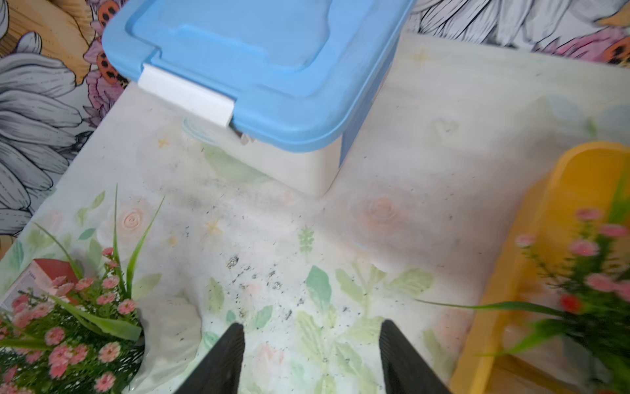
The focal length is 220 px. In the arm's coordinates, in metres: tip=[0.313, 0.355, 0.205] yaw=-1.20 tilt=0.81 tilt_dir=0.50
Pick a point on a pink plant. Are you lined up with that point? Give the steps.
Pink plant: pixel (68, 327)
Spot straight below the gripper: (330, 303)
Gap right in the image ≈ -0.187 m
Gap up in the image ≈ -0.012 m
Image right, in the arm's axes = (cos(yaw), sin(yaw)) = (cos(-1.20), sin(-1.20)) = (0.362, -0.932)
Image up, in the arm's axes = (-sin(yaw), cos(yaw)) = (0.932, 0.362)
Move = gap right * image right + gap up * image up = -0.187 * (0.362, -0.932) + (-0.012) * (0.932, 0.362) = (-0.079, 0.170) m
New position = tip + move = (0.313, 0.355) + (-0.079, 0.170) = (0.234, 0.525) m
Distance to move = sqrt((-0.079)^2 + 0.170^2) = 0.187 m
Lined up (within 0.02 m)? 0.187 >= 0.02, so no
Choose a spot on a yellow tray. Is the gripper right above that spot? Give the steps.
Yellow tray: pixel (545, 204)
Spot straight below the gripper: (330, 303)
Gap right in the image ≈ 0.209 m
Gap up in the image ≈ 0.089 m
Image right, in the arm's axes = (cos(yaw), sin(yaw)) = (cos(-1.20), sin(-1.20)) = (0.362, -0.932)
Image up, in the arm's axes = (-sin(yaw), cos(yaw)) = (0.932, 0.362)
Move = gap right * image right + gap up * image up = 0.209 * (0.362, -0.932) + 0.089 * (0.932, 0.362) = (0.159, -0.163) m
New position = tip + move = (0.313, 0.355) + (0.159, -0.163) = (0.472, 0.192) m
Distance to move = sqrt(0.159^2 + (-0.163)^2) = 0.228 m
Lined up (within 0.02 m)? 0.228 >= 0.02, so no
